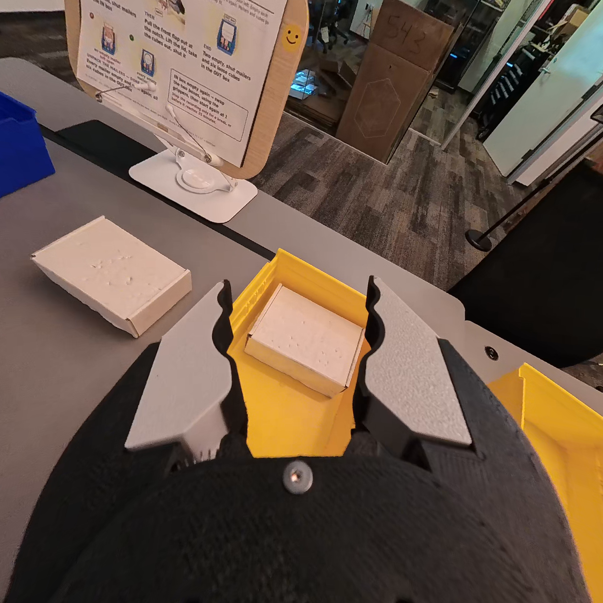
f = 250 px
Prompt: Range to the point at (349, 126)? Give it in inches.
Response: 93.9 in

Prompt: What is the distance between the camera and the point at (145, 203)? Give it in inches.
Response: 19.0 in

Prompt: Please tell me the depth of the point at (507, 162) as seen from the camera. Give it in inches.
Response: 129.8 in

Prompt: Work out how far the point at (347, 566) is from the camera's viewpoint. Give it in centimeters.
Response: 4.0 cm

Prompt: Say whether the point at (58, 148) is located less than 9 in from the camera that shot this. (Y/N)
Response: N

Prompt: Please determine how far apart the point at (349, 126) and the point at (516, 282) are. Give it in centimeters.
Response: 236.0 cm

